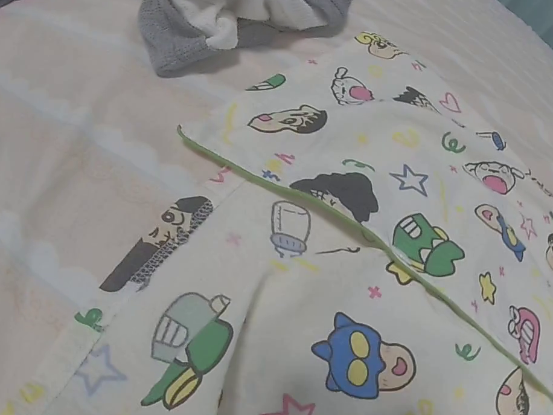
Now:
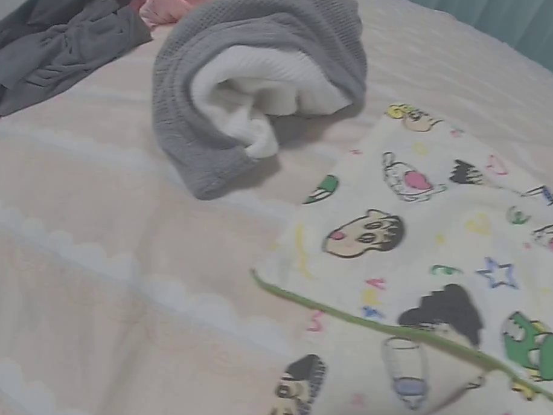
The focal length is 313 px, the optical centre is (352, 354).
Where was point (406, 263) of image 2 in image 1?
[320, 149]
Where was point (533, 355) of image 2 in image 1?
[424, 253]
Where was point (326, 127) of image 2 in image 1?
[295, 40]
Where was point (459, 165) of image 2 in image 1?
[408, 91]
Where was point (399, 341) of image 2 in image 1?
[289, 205]
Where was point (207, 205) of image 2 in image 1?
[164, 81]
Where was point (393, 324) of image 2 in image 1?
[286, 187]
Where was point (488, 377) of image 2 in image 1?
[364, 251]
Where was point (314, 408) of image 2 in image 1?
[191, 237]
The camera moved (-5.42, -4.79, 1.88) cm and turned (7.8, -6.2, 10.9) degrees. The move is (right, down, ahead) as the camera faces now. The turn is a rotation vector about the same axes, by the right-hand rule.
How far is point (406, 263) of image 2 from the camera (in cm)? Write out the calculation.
In image 1: (320, 149)
Lens distortion: too large to triangulate
Depth ~ 17.7 cm
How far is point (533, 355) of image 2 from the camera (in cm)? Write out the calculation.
In image 1: (424, 253)
Lens distortion: too large to triangulate
Depth ~ 16.9 cm
